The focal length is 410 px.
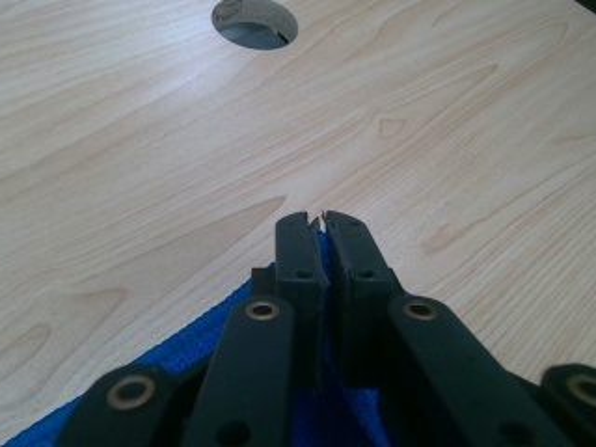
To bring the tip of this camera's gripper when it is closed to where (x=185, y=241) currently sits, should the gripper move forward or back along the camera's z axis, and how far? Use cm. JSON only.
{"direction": "forward", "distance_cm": 3.7}

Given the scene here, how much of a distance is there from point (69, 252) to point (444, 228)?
15.1cm

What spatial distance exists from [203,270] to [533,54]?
260mm

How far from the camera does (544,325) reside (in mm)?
166

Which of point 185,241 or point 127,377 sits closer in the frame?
point 127,377

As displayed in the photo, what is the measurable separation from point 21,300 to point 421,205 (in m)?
0.161

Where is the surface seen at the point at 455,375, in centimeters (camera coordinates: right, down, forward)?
(2.2, 2.1, 5.7)

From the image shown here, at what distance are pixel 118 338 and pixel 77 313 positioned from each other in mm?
16

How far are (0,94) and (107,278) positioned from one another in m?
0.102

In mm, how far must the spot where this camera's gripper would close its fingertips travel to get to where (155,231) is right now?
68

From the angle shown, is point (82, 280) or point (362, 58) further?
point (362, 58)

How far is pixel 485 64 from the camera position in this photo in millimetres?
254

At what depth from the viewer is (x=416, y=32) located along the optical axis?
0.257 meters

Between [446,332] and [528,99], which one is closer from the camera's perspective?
[446,332]

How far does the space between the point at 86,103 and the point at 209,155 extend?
0.198ft

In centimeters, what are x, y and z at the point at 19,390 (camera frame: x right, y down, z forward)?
(-8.3, 5.0, 11.5)

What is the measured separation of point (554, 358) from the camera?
0.524 feet

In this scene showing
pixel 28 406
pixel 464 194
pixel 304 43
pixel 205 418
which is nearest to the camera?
pixel 205 418

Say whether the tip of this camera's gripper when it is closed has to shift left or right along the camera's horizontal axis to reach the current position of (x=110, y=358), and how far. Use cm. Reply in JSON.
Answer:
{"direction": "left", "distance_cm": 6.3}

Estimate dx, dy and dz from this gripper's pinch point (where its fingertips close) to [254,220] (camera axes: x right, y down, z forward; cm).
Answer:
(-2.1, -0.9, 4.8)

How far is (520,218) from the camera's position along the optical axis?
0.194 metres

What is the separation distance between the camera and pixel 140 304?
135 millimetres

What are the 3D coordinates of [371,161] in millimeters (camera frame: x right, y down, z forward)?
(34, -29, 192)

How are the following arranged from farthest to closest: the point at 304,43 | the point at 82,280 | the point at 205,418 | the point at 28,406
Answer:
1. the point at 304,43
2. the point at 82,280
3. the point at 28,406
4. the point at 205,418

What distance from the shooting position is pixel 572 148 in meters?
0.229

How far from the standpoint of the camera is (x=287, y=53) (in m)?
0.220

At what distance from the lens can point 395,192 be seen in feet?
0.608
